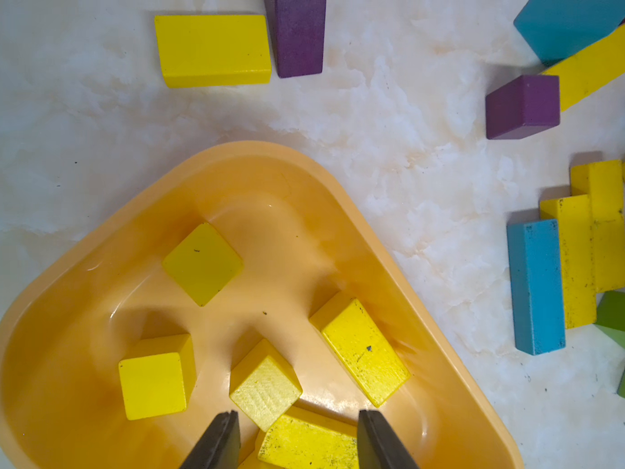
**A mislabeled point sits on the yellow cube seen at [157, 368] although it was supposed to mark the blue bar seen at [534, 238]. Is the mistake an offset to the left or right?**
Left

**Suppose the photo is turned upside down. Does the blue bar end up nearer the top than the yellow cube seen at [157, 368]?**
No

**Which way would you flick the blue bar, left or right from the camera's view, to widen its gap to the yellow cube seen at [157, 368]?**
Right

**If fog creeps into the image from the top edge, which of the yellow cube seen at [157, 368] or the blue bar is swallowed first?**
The blue bar

